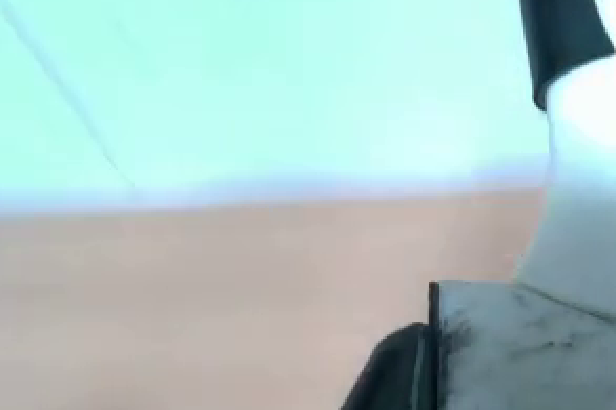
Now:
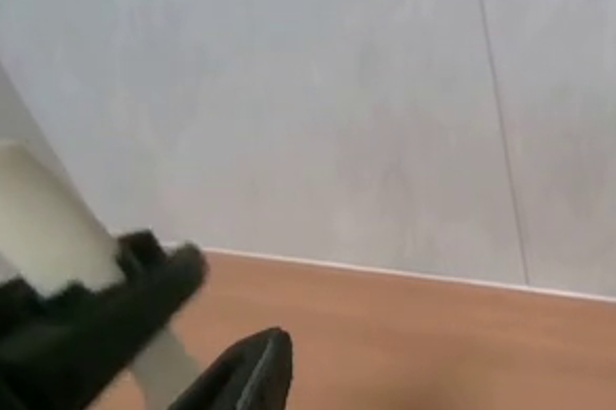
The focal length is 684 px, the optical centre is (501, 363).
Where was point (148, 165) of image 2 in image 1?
out of view
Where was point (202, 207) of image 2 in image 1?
out of view
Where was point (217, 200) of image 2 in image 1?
out of view
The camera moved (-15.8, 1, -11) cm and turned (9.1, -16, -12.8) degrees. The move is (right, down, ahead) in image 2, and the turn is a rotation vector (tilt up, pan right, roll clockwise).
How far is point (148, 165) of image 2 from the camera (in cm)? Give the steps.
Same point in image 1: out of view, so can't triangulate
Depth ≈ 100.7 cm
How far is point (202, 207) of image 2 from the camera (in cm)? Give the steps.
Same point in image 1: out of view, so can't triangulate
Depth ≈ 101.5 cm
